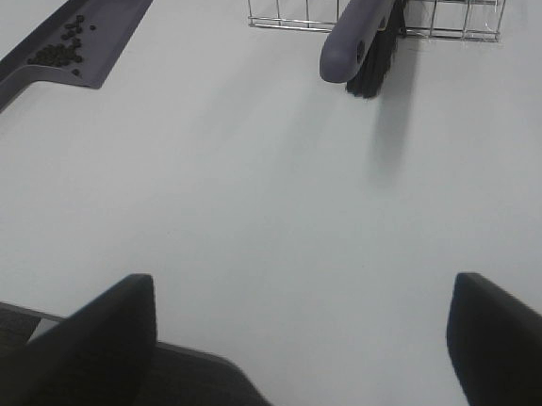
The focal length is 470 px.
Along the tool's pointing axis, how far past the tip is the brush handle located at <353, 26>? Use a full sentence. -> The along-axis distance from the fingertips to the brush handle located at <353, 26> works out to 25.4 cm.
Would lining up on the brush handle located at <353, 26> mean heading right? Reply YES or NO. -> YES
